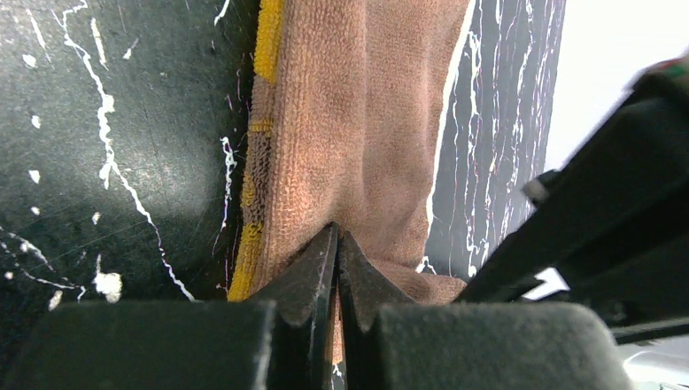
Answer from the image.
Q1. Pixel [247, 12] further away than pixel [477, 245]? (Y/N)
A1. N

Q2. With pixel [183, 149] as zero, what's the depth of pixel [673, 360]? No need to be exact.
A2. 28 cm

Q3. please estimate depth for pixel [205, 96]
No need to be exact.
A3. 10 cm

Q4. Estimate the depth separation of pixel [472, 216] relative to pixel [388, 174]. No need to be exact.
A4. 18 cm

Q5. Measure the straight-line distance from pixel [472, 216] to pixel [247, 12]. No need to be exact.
A5. 28 cm

Q6. What's the 3D distance pixel [388, 174] to pixel [477, 245]? No need to be exact.
A6. 25 cm

